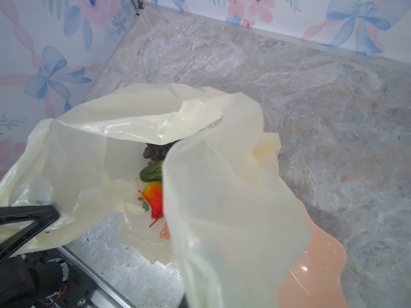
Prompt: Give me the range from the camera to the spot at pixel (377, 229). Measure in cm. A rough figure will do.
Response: ~32 cm.

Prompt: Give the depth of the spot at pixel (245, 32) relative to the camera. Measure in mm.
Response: ~508 mm.

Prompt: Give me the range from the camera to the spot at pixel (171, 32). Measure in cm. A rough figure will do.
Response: ~56 cm.

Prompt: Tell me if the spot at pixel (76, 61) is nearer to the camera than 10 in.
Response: No.

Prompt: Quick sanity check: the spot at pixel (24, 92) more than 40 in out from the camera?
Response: No.

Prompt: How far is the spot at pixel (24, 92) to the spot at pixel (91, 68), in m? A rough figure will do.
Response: ~0.20 m.

